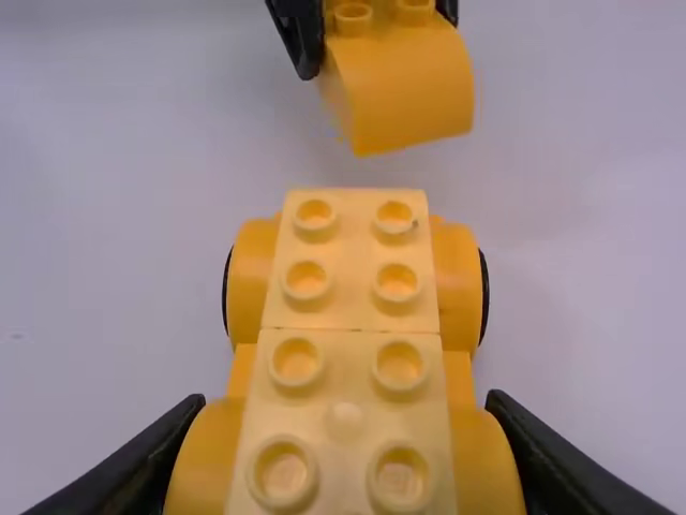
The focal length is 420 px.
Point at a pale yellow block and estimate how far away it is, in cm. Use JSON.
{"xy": [346, 426], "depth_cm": 6.4}
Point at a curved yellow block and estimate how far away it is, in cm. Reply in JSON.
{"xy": [397, 81], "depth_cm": 9.7}
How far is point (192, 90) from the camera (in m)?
0.198
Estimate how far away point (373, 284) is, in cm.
7.7
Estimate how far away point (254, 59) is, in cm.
21.5
